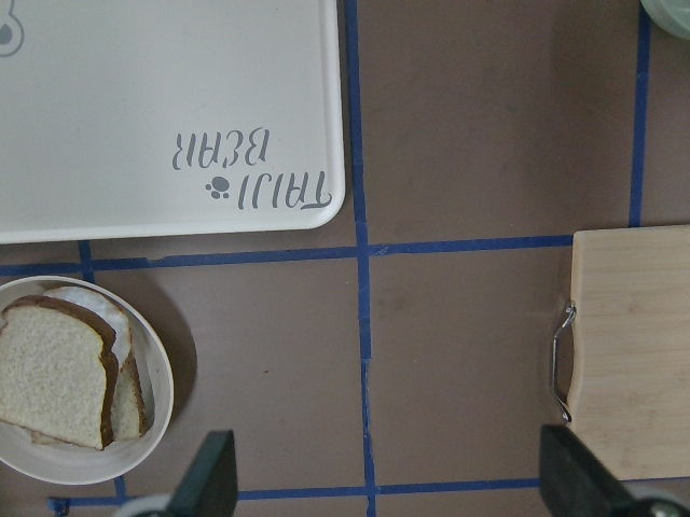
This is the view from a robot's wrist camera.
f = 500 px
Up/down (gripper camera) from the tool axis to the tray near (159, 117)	up
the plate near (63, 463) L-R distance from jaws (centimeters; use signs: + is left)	+28.1
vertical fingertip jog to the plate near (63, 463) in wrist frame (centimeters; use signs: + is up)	-16.3
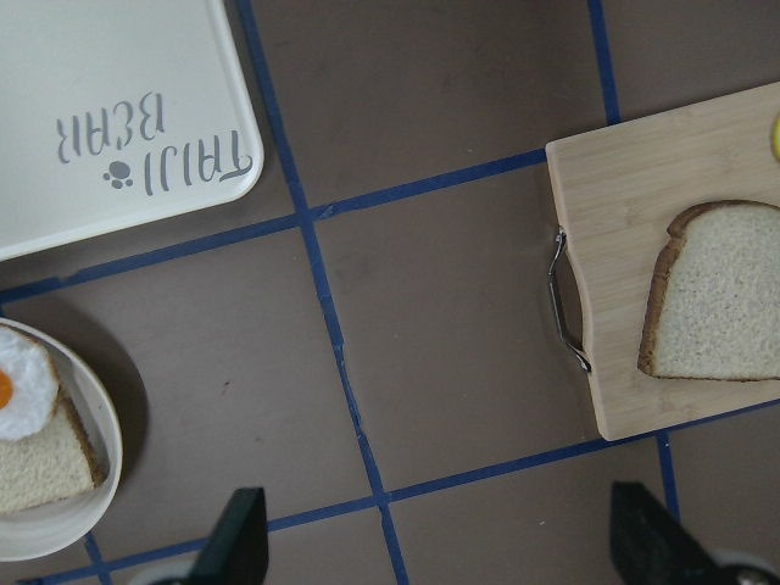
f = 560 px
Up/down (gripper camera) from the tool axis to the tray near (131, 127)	up
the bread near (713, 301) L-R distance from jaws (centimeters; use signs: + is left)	-22.8
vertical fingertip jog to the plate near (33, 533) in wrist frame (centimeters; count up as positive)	-16.1
